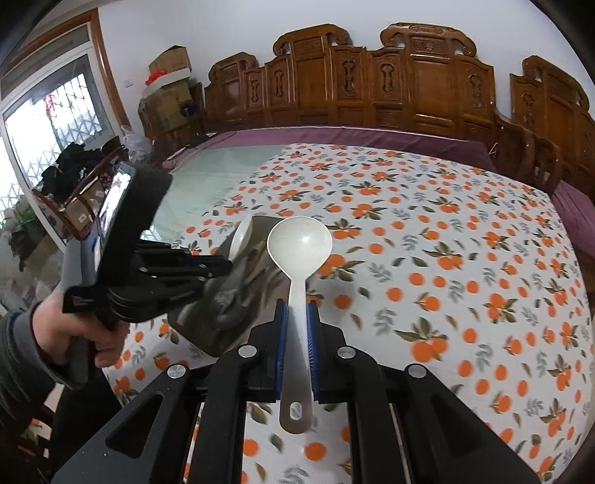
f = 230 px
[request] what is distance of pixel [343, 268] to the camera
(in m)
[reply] 0.315m.
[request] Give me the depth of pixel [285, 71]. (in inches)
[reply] 45.2in.
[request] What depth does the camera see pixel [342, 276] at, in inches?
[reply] 12.1in.
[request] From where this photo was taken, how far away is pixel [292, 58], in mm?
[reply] 1069mm.
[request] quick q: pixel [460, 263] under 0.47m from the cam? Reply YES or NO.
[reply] YES.
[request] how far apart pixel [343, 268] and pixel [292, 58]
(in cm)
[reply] 145.4cm.
